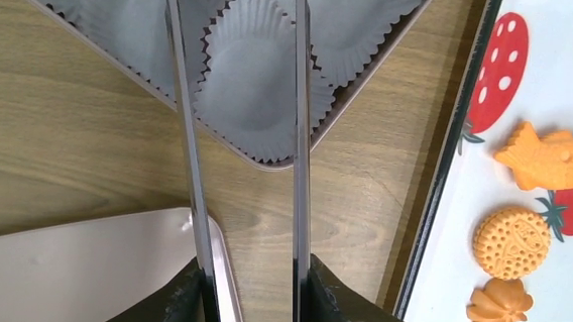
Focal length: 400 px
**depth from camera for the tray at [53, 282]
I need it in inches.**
9.8 in or so.

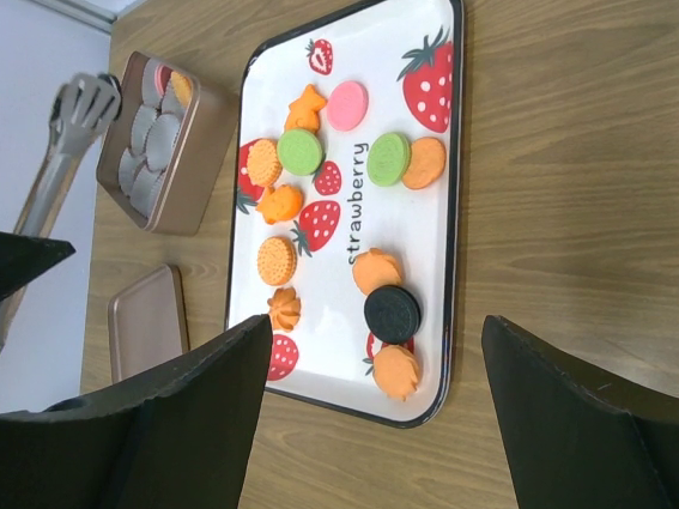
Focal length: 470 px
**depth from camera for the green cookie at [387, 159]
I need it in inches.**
15.0 in or so.

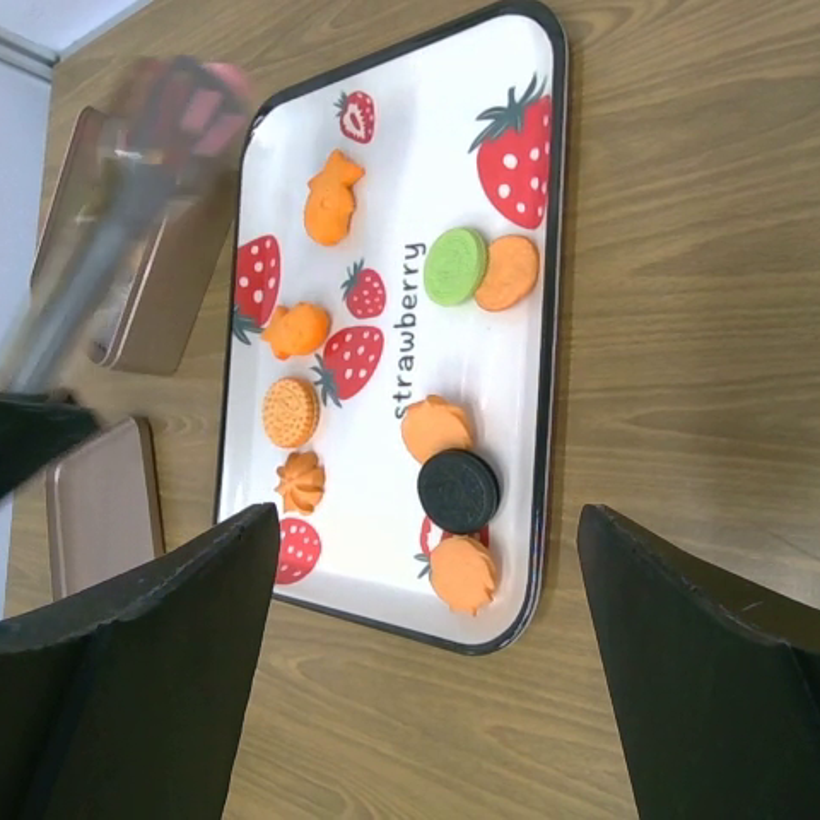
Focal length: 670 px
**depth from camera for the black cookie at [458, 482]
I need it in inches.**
13.8 in or so.

